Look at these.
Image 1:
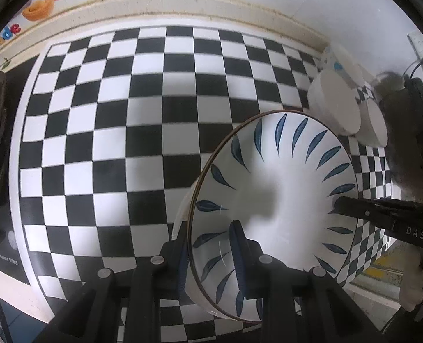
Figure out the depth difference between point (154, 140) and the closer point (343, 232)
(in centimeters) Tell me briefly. That's about 5.9 cm.
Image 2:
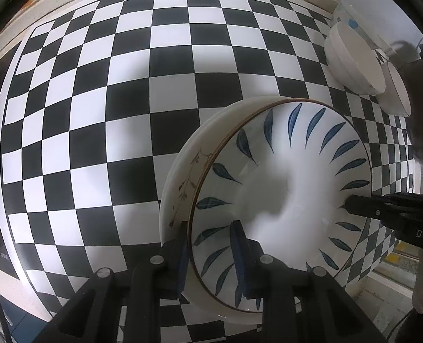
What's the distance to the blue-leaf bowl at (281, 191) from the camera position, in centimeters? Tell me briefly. 14.2 cm.
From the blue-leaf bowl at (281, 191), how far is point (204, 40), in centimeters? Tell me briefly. It's about 17.3 cm.
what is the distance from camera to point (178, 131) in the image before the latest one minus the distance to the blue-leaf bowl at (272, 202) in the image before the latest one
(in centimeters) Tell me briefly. Approximately 6.2 cm.
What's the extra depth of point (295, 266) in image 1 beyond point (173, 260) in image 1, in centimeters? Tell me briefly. It's 6.2 cm deeper.
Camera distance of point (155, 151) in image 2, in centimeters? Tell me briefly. Approximately 14.8 cm.
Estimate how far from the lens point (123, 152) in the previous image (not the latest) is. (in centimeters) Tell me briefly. The depth is 18.9 cm.
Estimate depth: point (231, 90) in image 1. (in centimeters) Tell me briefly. Estimated at 23.0 cm.
